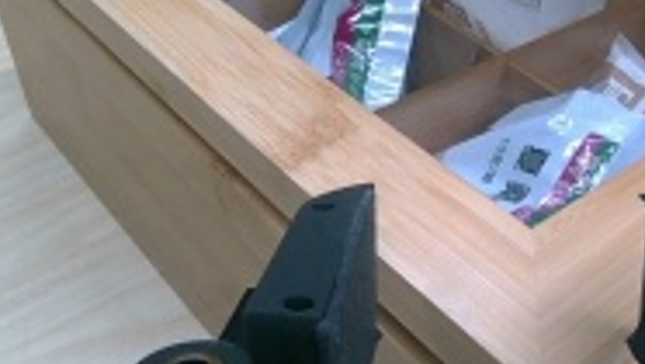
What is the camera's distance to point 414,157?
5.40 inches

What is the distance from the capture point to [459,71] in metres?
0.20

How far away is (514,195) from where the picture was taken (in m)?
0.15

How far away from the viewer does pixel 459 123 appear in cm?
18.7

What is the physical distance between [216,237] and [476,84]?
0.240ft

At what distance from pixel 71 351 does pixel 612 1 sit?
0.627 ft

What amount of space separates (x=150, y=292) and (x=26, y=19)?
90 millimetres

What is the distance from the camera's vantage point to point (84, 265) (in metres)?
0.24

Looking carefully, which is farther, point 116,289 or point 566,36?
point 116,289

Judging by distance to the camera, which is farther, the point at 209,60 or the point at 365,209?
the point at 209,60

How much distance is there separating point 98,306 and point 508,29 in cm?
14.4

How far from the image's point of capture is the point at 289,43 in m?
0.20

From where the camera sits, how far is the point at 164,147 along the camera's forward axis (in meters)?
0.19

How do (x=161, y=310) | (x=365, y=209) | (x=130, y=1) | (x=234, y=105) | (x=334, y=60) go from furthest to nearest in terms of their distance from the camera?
(x=161, y=310) > (x=334, y=60) > (x=130, y=1) > (x=234, y=105) > (x=365, y=209)

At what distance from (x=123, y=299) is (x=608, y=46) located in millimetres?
161

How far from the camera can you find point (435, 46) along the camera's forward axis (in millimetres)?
206

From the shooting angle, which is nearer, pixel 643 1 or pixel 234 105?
pixel 234 105

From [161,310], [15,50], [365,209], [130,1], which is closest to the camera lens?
[365,209]

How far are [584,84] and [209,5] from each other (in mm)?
108

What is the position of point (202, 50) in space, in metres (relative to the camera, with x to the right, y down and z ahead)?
(-0.024, -0.028, 0.167)

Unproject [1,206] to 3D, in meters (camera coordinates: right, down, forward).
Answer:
(-0.101, 0.008, 0.261)

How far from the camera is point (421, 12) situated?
20.8 centimetres

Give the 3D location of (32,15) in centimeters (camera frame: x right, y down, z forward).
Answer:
(-8.1, -4.8, 23.5)
